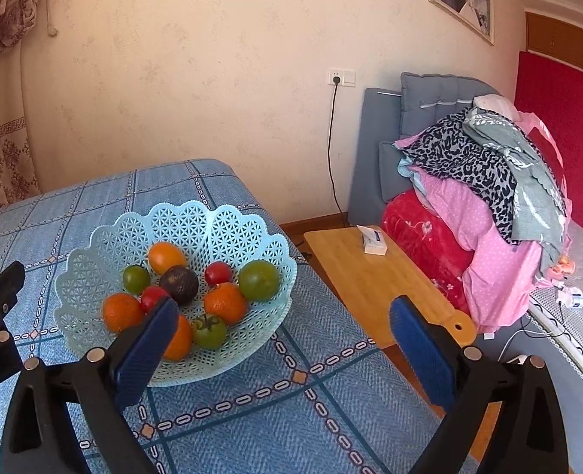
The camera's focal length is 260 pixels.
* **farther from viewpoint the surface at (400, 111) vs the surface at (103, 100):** surface at (400, 111)
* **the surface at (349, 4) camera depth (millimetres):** 931
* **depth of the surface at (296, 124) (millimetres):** 1224
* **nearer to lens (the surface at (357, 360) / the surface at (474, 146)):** surface at (357, 360)
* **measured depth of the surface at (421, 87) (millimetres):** 1112
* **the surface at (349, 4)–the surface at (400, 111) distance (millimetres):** 670
